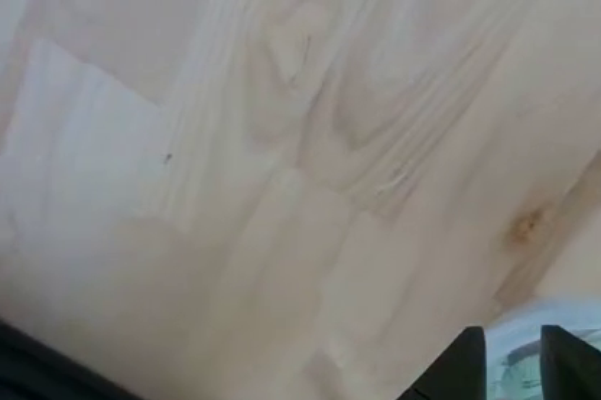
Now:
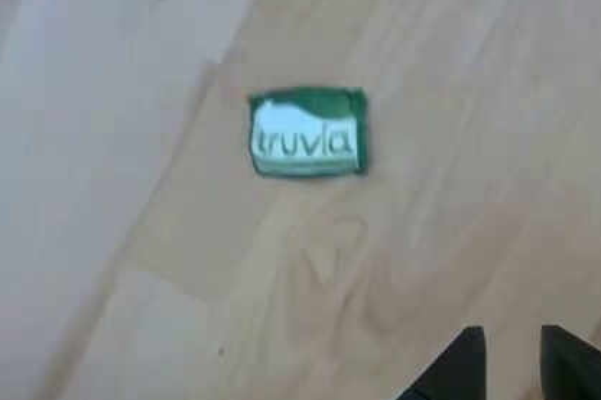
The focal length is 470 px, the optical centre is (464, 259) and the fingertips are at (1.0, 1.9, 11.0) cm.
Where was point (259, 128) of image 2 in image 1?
out of view
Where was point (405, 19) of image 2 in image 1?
out of view
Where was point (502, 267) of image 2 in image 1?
[499, 72]
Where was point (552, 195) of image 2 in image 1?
out of view
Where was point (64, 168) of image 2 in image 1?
out of view
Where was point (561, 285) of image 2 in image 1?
[567, 101]
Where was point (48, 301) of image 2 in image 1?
out of view
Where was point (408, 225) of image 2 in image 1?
[390, 13]
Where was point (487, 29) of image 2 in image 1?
out of view
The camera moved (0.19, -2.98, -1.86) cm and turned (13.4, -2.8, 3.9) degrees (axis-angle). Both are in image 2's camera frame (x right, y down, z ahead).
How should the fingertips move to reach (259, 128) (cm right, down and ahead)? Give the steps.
In image 1: out of view, so can't triangulate
Depth by eye ≈ 19.2 cm
Right of the camera = (x - centre x) · depth / focal length = (259 - 464) · 19.2 / 470 = -8.4 cm
Down from the camera = (y - centre y) · depth / focal length = (128 - 259) · 19.2 / 470 = -5.4 cm
Offset = (right, down, depth) - fingertips = (-8.4, -5.4, 19.2) - (1.0, 1.9, 11.0) = (-9.4, -7.3, 8.2) cm
Between the fingers? no
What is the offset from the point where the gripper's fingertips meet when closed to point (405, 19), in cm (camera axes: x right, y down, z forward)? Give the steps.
In image 1: out of view, so can't triangulate
Depth by eye ≈ 18.7 cm
Right of the camera = (x - centre x) · depth / focal length = (405 - 464) · 18.7 / 470 = -2.3 cm
Down from the camera = (y - centre y) · depth / focal length = (19 - 259) · 18.7 / 470 = -9.5 cm
Offset = (right, down, depth) - fingertips = (-2.3, -9.5, 18.7) - (1.0, 1.9, 11.0) = (-3.3, -11.4, 7.7) cm
Between the fingers? no
